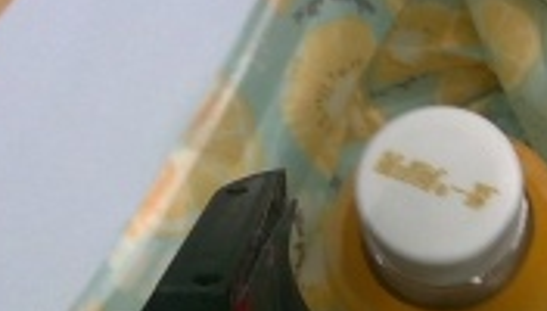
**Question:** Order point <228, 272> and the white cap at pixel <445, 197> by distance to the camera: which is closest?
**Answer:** point <228, 272>

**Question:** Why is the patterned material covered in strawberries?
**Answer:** It shows citrus and kiwi-like fruit slices, not strawberries.

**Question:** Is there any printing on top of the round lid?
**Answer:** Yes, there is blurry yellowish-brown printing on it.

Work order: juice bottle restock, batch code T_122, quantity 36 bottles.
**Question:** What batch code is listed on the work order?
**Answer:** T_122

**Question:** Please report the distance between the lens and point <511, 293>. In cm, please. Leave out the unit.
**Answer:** 13.3

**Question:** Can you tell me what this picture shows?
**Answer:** A close-up shows a white-capped orange container beside fruit-patterned material, with a dark gripper finger in front and a plain pale surface on the left.

